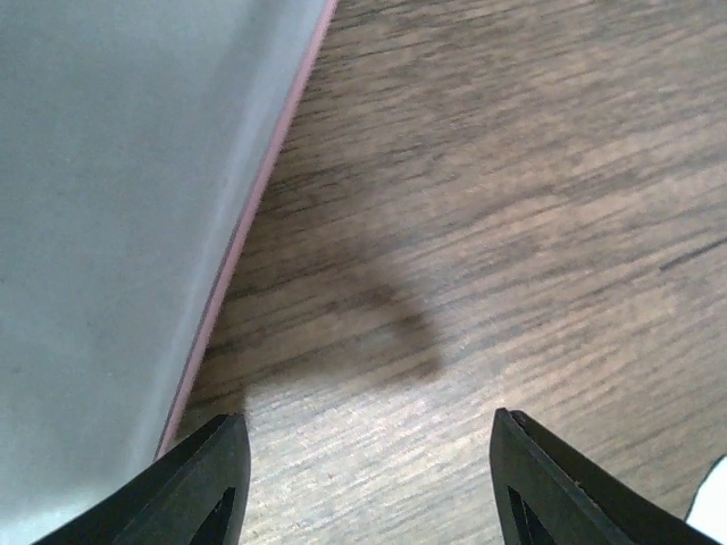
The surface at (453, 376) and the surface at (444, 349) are 8 millimeters apart.
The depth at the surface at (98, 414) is 91 millimeters.
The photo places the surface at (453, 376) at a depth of 111 millimeters.
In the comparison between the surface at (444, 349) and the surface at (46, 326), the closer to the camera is the surface at (46, 326).
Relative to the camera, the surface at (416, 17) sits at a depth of 88 millimeters.
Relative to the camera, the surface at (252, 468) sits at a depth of 104 millimeters.
